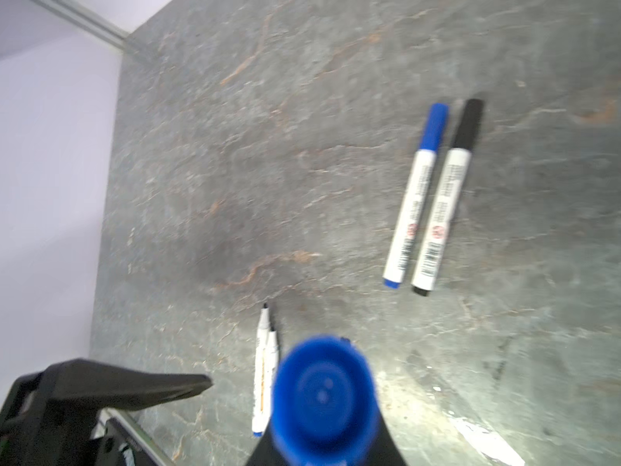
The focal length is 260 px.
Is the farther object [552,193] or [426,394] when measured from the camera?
[426,394]

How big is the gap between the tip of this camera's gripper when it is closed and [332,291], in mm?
154

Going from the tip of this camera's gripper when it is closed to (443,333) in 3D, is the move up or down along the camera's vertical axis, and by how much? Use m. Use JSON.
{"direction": "down", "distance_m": 0.022}

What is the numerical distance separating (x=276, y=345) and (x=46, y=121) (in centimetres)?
66.0

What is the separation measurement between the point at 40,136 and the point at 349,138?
26.13 inches

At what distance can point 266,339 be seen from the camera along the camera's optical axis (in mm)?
283

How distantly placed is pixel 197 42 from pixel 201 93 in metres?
0.09

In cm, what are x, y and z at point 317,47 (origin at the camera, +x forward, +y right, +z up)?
(27.7, 0.8, 18.9)

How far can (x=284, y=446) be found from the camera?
0.06 metres

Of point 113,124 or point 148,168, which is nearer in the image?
point 148,168

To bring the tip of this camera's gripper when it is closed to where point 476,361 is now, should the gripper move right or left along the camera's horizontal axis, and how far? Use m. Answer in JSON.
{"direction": "right", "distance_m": 0.111}

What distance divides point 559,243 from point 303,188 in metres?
0.21

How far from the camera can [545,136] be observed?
16.0 centimetres

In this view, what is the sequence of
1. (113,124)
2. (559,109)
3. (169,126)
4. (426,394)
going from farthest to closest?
(113,124), (169,126), (426,394), (559,109)

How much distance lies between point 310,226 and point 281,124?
0.12 m

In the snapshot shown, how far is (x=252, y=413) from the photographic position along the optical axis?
30.2 cm

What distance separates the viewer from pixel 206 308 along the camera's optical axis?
36.5 cm

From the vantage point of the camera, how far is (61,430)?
0.16 metres

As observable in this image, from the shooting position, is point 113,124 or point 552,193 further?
point 113,124

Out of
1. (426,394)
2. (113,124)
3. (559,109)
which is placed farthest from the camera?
(113,124)

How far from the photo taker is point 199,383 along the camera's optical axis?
0.585ft

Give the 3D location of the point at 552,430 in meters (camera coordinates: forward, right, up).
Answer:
(0.154, 0.147, -0.112)

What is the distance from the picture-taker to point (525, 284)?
0.16 meters

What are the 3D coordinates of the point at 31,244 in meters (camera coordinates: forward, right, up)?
(0.555, -0.556, -0.021)

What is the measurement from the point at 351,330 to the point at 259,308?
0.12m

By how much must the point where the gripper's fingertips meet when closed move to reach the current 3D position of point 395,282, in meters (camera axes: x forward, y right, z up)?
(0.106, 0.062, 0.012)

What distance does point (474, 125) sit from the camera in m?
0.18
